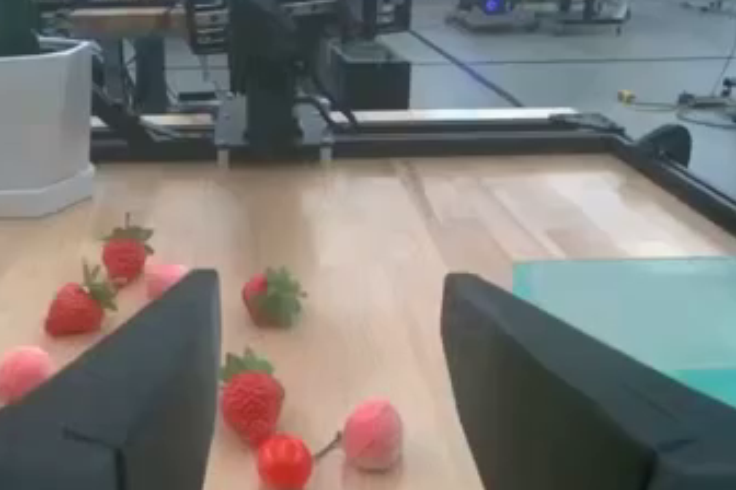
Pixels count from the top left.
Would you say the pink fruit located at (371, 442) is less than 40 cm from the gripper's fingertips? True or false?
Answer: true
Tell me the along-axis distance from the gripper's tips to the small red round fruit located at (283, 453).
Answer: 16.3 cm from the fingertips.
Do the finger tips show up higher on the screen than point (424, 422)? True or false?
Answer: True.
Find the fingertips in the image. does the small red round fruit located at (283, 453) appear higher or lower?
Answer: The small red round fruit located at (283, 453) is lower in the image.
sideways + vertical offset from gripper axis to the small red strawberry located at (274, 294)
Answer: Move the gripper 0.6 cm left and 15.7 cm down.
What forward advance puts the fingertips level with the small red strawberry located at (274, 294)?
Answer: 30.5 cm from the fingertips.
